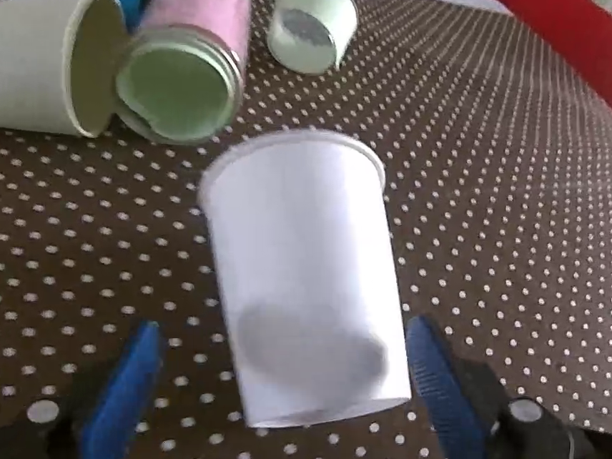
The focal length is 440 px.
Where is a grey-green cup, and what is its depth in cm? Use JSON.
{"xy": [21, 68], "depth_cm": 17.8}
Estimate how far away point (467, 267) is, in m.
0.220
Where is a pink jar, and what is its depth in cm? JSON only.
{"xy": [193, 46], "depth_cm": 19.4}
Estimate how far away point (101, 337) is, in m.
0.159
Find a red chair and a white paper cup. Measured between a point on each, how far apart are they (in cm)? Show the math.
Red chair: pixel (577, 33), depth ≈ 58.4 cm
White paper cup: pixel (307, 275), depth ≈ 13.0 cm
Gap in the image plane ≈ 59.4 cm
Depth gap = 58.4 - 13.0 = 45.4 cm
Straight-line distance = √(gap in the image plane² + depth gap²) = √(59.4² + 45.4²) = 74.8 cm
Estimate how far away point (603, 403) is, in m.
0.173
